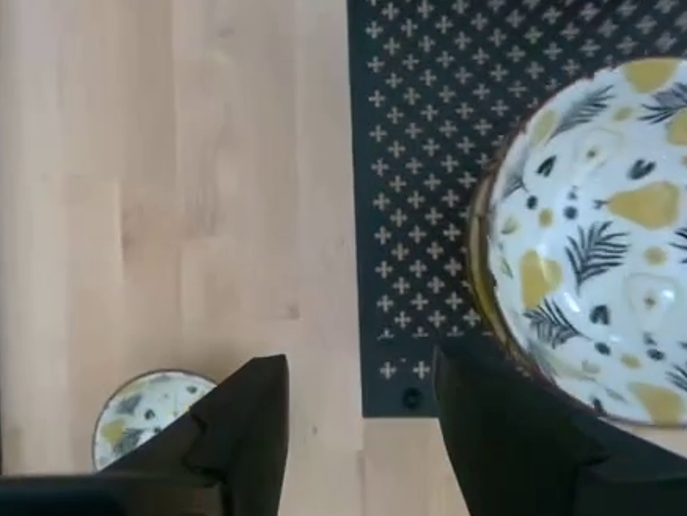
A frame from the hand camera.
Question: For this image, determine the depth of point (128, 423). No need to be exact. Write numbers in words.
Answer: Thirty-six centimetres

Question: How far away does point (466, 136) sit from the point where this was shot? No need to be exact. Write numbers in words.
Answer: Twenty-four centimetres

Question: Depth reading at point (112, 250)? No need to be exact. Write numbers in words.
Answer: Thirty-nine centimetres

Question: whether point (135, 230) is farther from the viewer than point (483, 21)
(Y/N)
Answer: Y

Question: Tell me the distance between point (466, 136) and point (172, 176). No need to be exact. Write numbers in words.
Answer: Twenty-three centimetres

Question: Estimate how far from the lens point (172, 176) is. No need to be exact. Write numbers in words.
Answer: Thirty-eight centimetres

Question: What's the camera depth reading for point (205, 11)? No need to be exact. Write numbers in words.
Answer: Thirty-eight centimetres

